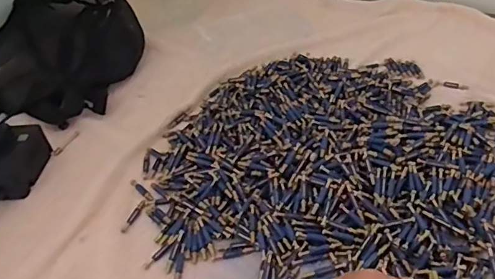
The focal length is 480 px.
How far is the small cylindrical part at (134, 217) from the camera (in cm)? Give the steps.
Opposite edges: (144, 200), (121, 232)
Actual span ≈ 4.0 cm
Span in the image = sqrt((144 - 121)^2 + (232 - 200)^2) = 39 px
Depth = focal length * actual span / span in the image = 480 * 4.0 / 39 = 49.2 cm
